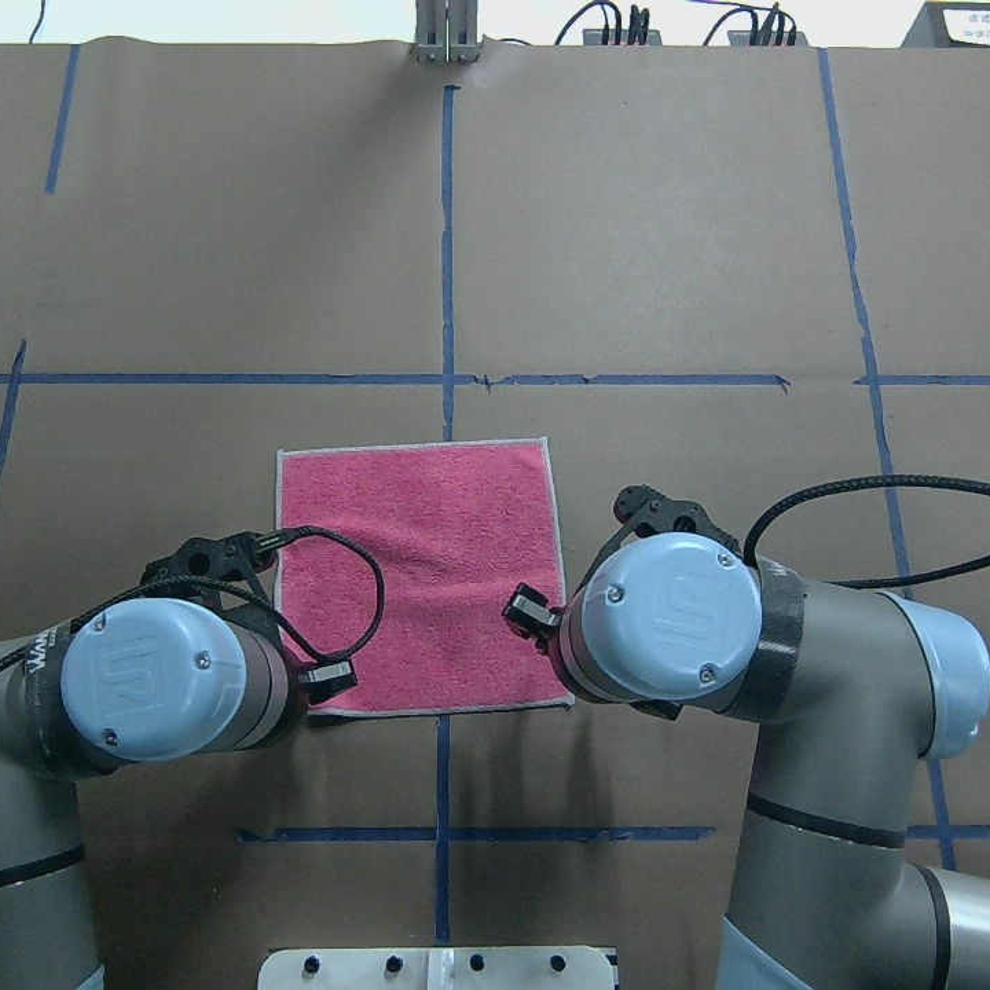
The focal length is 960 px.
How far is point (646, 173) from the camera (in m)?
0.982
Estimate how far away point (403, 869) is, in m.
0.745
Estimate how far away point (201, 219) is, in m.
0.963
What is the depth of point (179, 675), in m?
0.448
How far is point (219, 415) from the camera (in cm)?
88.8
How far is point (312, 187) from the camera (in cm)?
97.5
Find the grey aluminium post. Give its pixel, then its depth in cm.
(446, 30), 98.9 cm
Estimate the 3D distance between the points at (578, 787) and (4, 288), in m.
0.708
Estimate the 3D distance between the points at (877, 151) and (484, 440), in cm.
52.0
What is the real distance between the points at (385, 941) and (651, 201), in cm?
72.4
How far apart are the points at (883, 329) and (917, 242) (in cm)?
10.6
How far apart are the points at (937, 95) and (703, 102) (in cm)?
25.0
